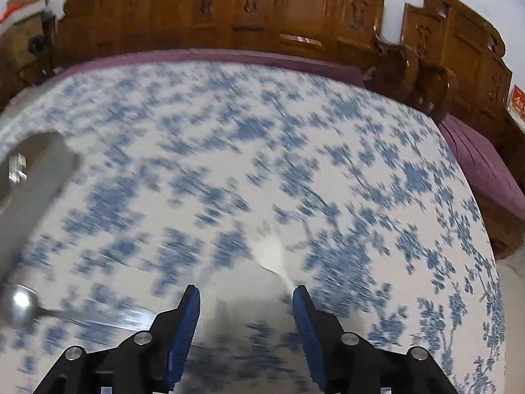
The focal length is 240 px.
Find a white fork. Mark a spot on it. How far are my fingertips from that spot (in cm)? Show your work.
Where the fingertips would meet: pixel (248, 299), depth ~ 12.9 cm
White fork: pixel (268, 249), depth ~ 19.4 cm
Ahead = object depth - fingertip depth = 19.4 - 12.9 = 6.5 cm
Right of the fingertips ~ 1.7 cm
Down from the fingertips ~ -2.2 cm
Distance = sqrt(ahead**2 + right**2 + down**2) = sqrt(6.5**2 + 1.7**2 + (-2.2)**2) = 7.1 cm
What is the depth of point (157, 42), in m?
0.940
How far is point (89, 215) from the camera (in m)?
0.210
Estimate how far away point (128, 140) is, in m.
0.280
